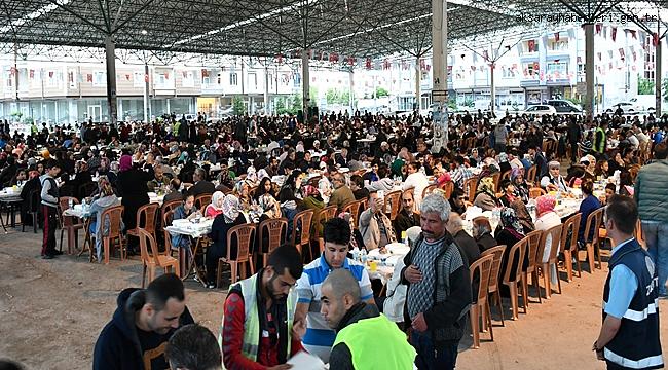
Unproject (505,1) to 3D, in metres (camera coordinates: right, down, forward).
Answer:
(7.83, -8.39, 29.94)

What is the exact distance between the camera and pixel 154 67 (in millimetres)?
48438

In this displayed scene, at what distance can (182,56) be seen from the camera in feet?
145

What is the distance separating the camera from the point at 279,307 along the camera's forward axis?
316 cm

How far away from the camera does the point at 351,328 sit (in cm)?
243

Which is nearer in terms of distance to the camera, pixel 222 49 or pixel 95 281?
pixel 95 281

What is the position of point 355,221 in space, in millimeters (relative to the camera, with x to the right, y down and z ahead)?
(288, 499, 8945)

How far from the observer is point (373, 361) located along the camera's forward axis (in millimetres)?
2334

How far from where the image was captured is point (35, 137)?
2273 centimetres

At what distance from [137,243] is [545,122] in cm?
1985

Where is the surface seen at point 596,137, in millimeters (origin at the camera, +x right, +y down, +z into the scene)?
(6792, -1236, 16922)

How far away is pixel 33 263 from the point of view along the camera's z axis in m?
9.34

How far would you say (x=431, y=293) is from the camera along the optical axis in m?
3.62

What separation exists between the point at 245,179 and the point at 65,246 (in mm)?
3067

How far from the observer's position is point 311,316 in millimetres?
3703

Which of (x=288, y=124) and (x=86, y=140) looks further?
(x=288, y=124)

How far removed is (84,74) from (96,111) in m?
3.61

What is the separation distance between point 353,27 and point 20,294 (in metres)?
31.1

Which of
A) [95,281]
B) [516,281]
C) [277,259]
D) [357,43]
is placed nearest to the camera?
[277,259]

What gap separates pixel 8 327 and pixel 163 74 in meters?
46.0

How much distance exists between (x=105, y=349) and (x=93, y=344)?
12.0 feet

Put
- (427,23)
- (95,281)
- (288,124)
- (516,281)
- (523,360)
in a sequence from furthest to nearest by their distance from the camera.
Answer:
1. (427,23)
2. (288,124)
3. (95,281)
4. (516,281)
5. (523,360)

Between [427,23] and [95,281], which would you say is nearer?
[95,281]
